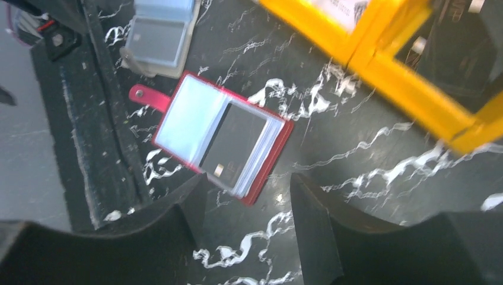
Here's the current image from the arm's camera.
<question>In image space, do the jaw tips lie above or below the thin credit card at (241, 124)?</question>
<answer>below</answer>
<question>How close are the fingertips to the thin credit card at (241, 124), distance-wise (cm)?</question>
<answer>14.2</answer>
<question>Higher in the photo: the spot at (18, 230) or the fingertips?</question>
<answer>the fingertips</answer>
